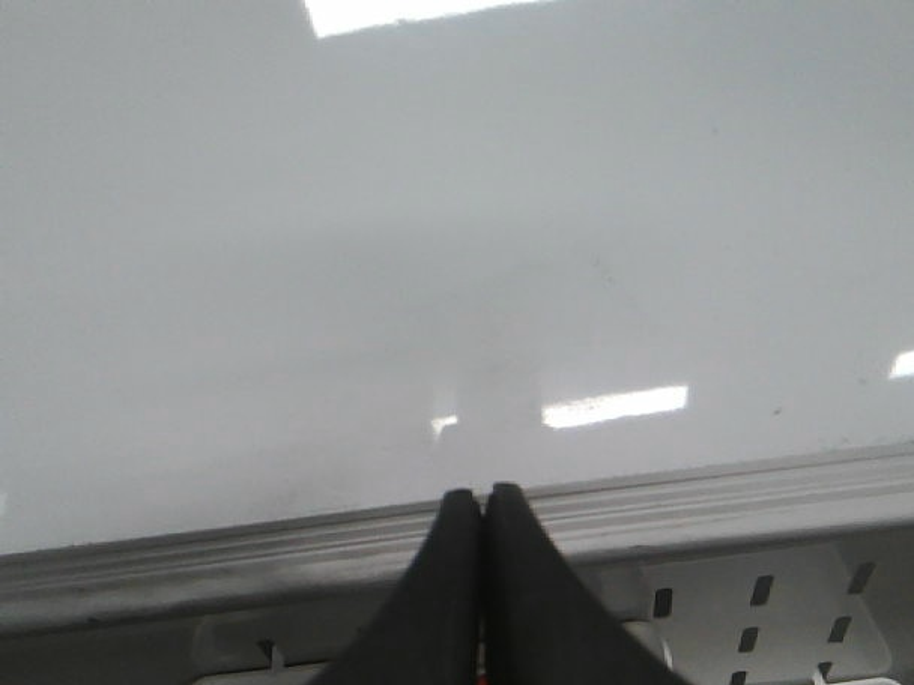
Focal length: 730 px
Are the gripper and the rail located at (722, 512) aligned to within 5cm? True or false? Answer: False
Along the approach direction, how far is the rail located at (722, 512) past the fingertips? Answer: Approx. 2.2in.
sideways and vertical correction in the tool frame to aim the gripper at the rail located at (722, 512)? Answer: Right: 2.3in; down: 1.2in.
